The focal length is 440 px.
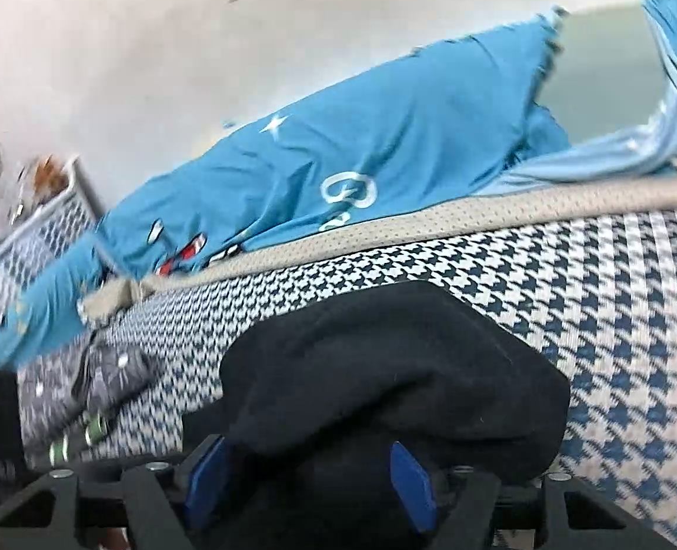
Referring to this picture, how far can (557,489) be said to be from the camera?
3.01 inches

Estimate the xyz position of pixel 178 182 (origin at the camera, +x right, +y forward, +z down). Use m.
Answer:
(-0.260, 0.682, -0.160)

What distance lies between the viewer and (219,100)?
648mm

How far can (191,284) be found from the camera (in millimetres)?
698

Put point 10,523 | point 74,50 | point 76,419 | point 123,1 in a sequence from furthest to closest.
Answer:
point 74,50 → point 123,1 → point 76,419 → point 10,523

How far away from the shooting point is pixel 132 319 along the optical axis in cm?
72.3

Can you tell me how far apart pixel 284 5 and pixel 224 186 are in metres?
0.278

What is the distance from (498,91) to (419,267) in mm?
192

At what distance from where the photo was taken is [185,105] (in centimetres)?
67.9

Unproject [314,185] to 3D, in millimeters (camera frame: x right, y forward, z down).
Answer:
(-29, 543, -113)

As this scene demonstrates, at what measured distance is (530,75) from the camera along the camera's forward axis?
351 millimetres

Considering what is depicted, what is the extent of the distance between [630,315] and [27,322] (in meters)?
0.893

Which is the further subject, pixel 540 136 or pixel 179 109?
pixel 179 109

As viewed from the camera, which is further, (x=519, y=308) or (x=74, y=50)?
(x=74, y=50)

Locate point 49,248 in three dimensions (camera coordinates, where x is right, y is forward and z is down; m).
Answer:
(-0.641, 0.831, -0.083)

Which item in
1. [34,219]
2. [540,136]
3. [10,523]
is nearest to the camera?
[10,523]

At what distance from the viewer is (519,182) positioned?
1.283ft

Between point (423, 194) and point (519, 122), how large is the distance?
13.4cm

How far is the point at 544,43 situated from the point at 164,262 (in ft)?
2.291

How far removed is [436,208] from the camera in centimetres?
45.0

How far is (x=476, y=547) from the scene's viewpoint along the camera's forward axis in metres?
0.059

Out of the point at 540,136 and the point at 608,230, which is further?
the point at 540,136

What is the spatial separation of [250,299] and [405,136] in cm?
27.4
